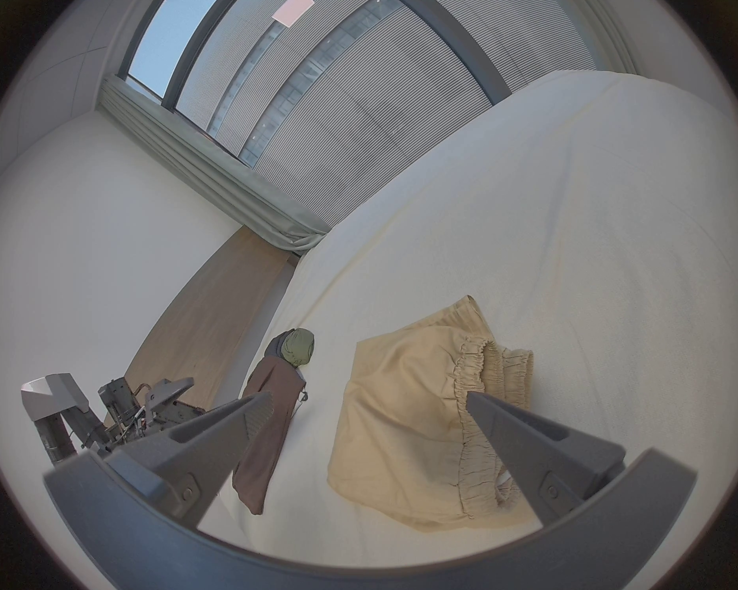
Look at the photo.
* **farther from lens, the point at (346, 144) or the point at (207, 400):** The point at (346, 144)
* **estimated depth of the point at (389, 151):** 1.026 metres
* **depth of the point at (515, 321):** 0.201 metres
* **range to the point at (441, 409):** 0.181 metres
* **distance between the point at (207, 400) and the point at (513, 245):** 1.120 metres
